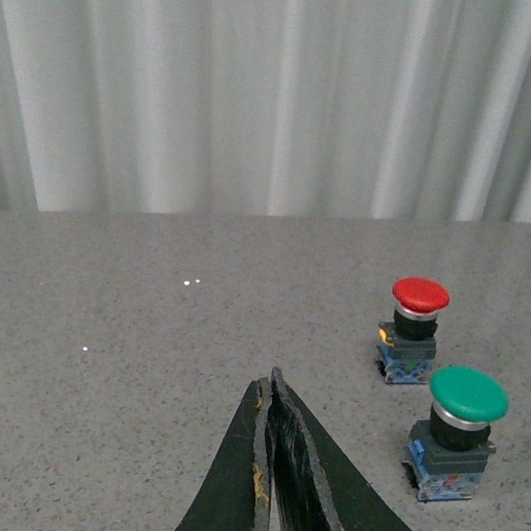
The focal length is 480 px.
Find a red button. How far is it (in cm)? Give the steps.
Pixel: (422, 294)
Edge pixels: (394, 295), (448, 295)
Apparent span = 448 - 394 = 54 px
Real span ≈ 3.7 cm
Distance from the camera = focal length × real span / apparent span = 480 × 3.7 / 54 = 32.9 cm
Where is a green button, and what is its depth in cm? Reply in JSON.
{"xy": [470, 395], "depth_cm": 24.7}
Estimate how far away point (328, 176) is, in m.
0.642
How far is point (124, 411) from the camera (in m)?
0.338
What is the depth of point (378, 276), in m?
0.515
